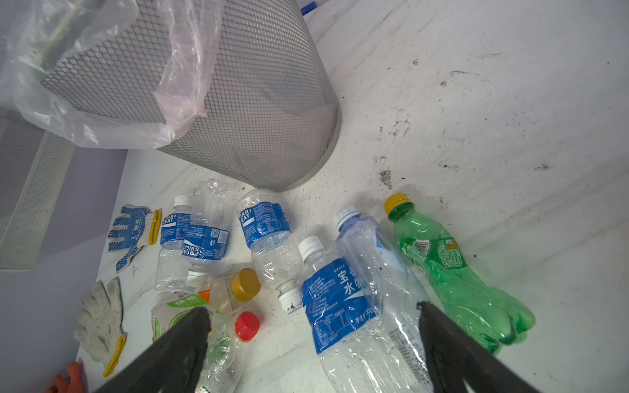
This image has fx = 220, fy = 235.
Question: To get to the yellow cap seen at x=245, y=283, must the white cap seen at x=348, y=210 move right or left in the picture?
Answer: Left

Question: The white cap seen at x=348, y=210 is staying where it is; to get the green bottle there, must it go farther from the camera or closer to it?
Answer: Farther

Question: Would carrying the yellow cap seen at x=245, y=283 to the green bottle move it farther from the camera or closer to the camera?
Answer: Closer

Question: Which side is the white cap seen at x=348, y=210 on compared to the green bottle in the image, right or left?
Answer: Left

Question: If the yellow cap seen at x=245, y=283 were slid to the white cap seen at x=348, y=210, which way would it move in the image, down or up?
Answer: Up

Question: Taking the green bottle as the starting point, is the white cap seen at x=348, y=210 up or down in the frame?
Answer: Up

